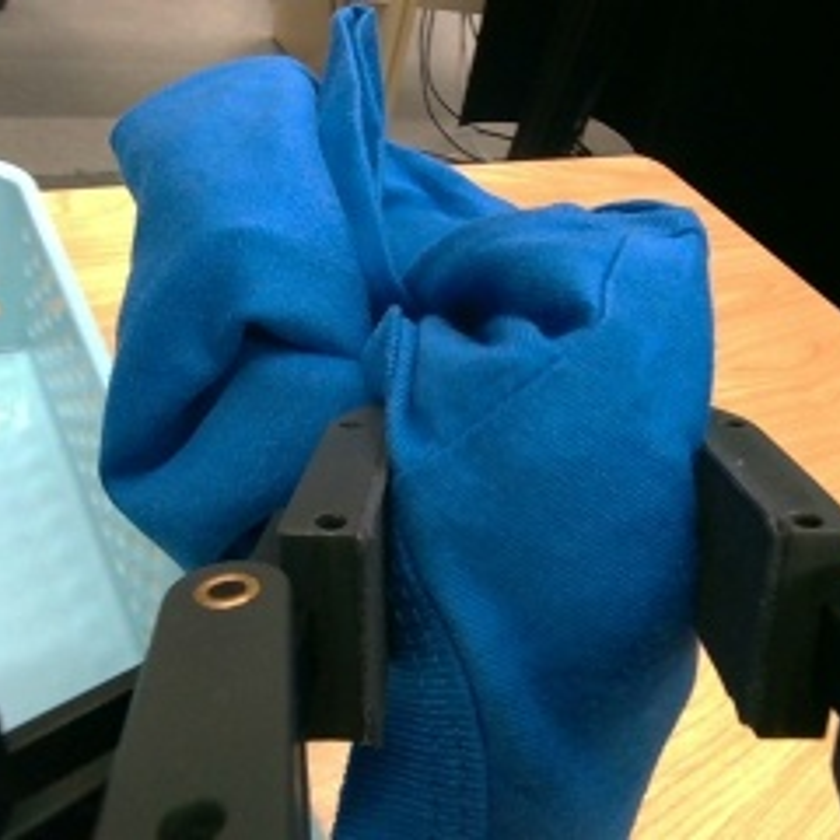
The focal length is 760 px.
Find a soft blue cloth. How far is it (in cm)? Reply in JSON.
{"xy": [348, 285], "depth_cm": 9.9}
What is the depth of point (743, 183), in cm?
125.6
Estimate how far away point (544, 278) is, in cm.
8.7
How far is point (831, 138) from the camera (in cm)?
109.5
